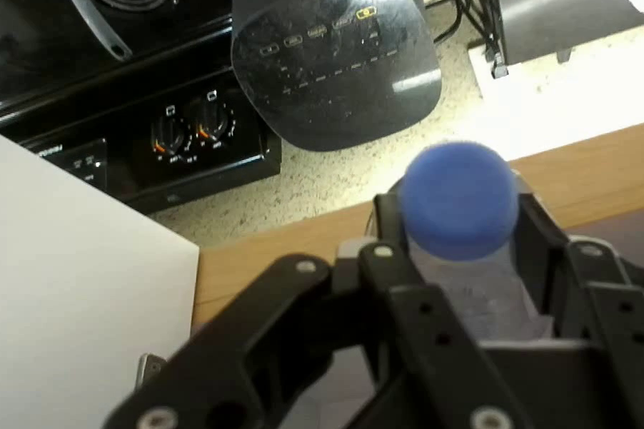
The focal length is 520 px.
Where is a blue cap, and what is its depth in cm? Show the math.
Position in the image: (458, 189)
Endpoints: (399, 202), (517, 202)
Size in the image = 517 - 399 = 118 px
Physical size ≈ 3.4 cm
Distance from the camera = focal length · physical size / size in the image = 520 · 3.4 / 118 = 15.0 cm
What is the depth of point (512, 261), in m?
0.17
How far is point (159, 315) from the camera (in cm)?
37.7
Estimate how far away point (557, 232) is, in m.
0.14
